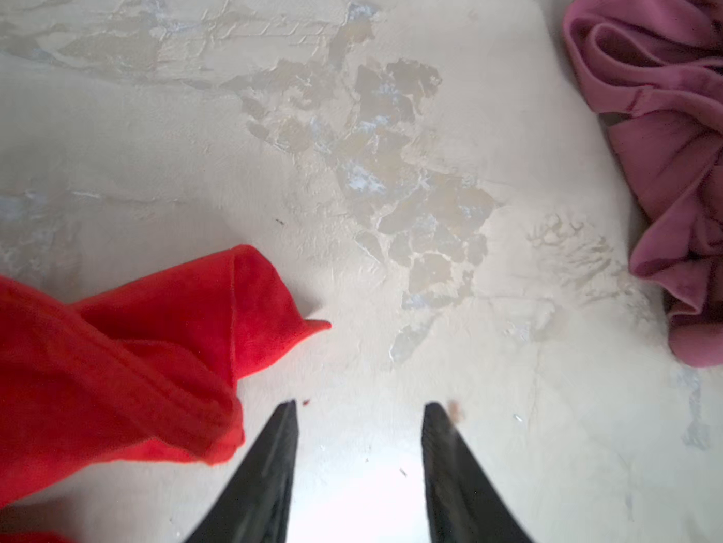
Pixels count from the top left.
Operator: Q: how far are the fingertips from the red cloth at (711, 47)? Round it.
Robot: Something like 32 centimetres.
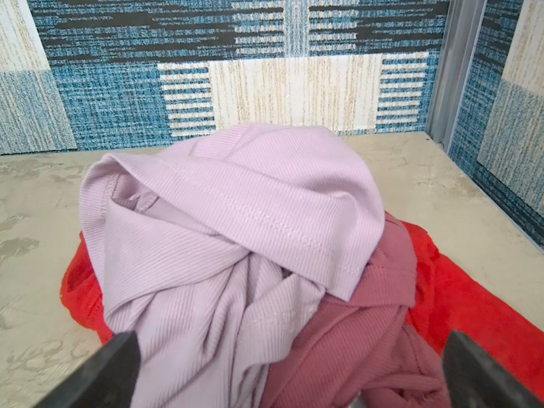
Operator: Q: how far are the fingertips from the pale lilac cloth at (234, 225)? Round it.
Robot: Something like 7 centimetres.
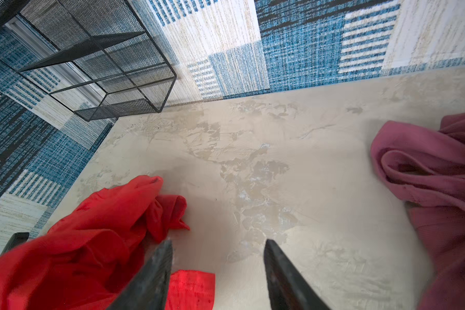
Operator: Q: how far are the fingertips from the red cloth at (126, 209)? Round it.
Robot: Something like 21 centimetres.
